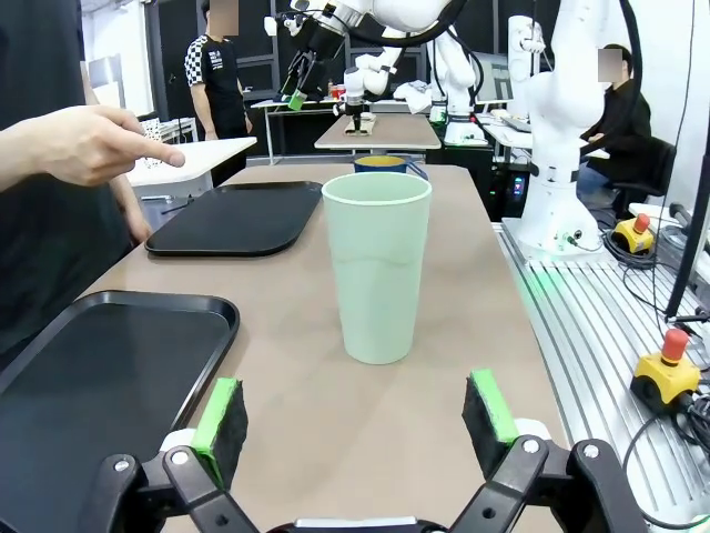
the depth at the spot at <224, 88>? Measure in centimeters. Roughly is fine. It's 208 cm away.
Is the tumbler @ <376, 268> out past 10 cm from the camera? Yes.
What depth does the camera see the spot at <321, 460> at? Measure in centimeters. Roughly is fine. 27 cm or so.
